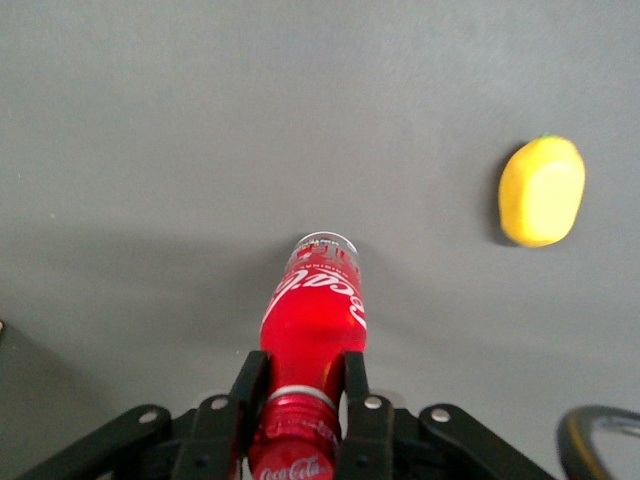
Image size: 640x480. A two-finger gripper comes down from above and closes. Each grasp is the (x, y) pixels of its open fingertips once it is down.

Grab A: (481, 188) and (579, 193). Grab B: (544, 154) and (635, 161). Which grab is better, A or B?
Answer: A

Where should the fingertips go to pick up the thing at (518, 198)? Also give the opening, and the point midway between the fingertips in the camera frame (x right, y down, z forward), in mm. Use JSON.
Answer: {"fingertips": [[486, 156], [584, 164]], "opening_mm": 79, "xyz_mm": [165, -62, 298]}

